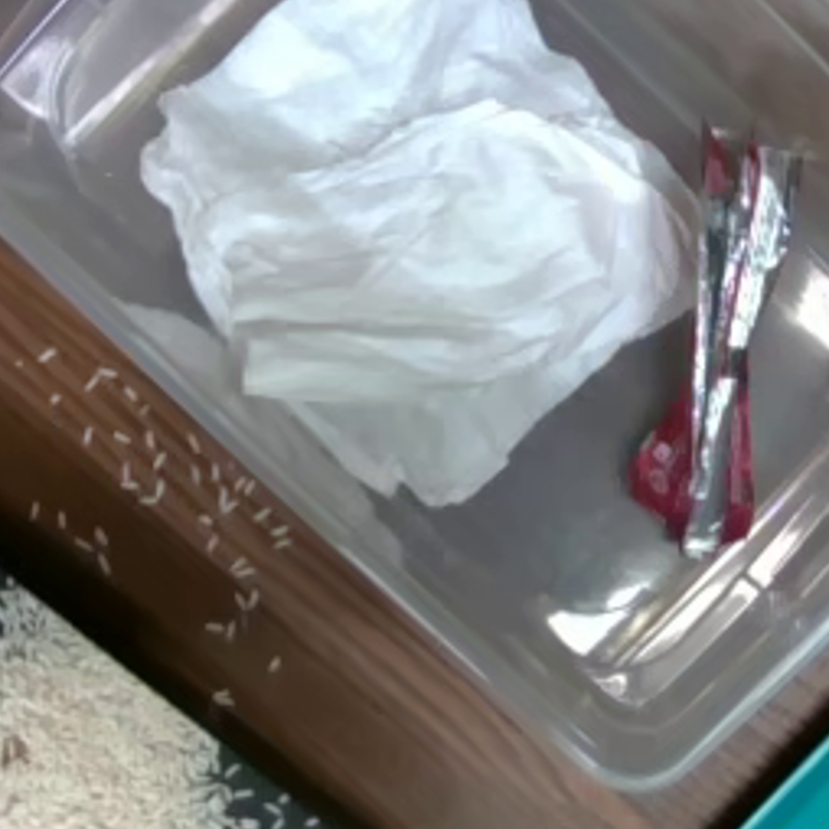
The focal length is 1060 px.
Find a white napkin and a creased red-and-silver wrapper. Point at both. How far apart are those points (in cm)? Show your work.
White napkin: pixel (435, 223), depth: about 32.8 cm
Creased red-and-silver wrapper: pixel (696, 452), depth: about 32.8 cm
Offset across the image: about 10.7 cm
Depth offset = 32.8 - 32.8 = 0.0 cm
Straight-line distance = sqrt(offset across the image^2 + depth offset^2) = sqrt(10.7^2 + 0.0^2) = 10.7 cm
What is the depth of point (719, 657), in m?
0.376
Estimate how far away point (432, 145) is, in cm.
32.9
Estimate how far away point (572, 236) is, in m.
0.329
